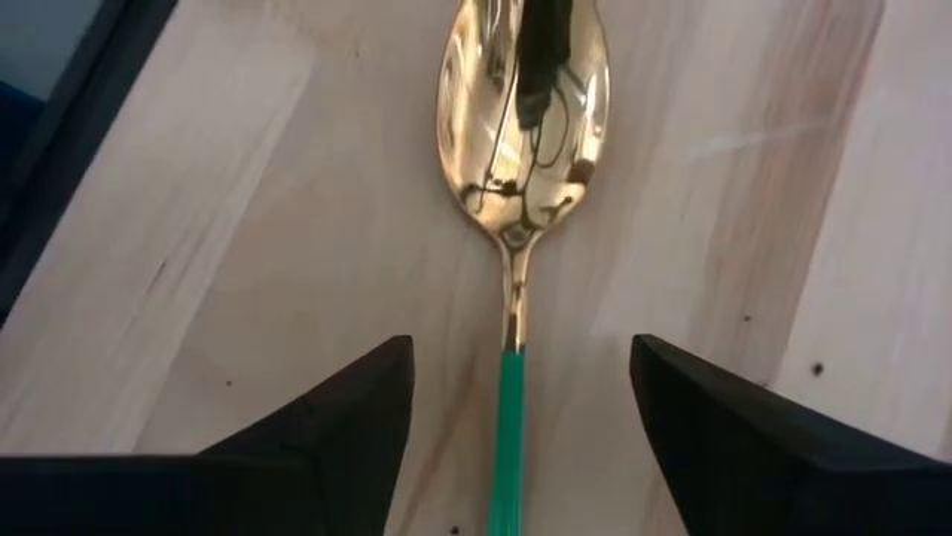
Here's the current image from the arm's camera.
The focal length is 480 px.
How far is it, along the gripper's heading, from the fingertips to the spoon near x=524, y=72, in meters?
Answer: 0.019 m
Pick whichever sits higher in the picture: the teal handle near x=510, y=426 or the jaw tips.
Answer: the jaw tips
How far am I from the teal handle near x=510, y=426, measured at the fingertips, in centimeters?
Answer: 1.7 cm
